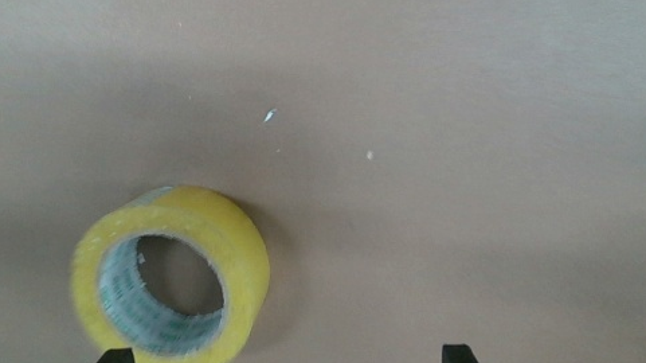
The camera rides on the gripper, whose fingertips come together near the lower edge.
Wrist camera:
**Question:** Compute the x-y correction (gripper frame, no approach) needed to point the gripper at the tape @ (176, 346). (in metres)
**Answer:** left 0.076 / down 0.065

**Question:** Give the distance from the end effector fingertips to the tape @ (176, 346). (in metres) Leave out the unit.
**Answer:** 0.173

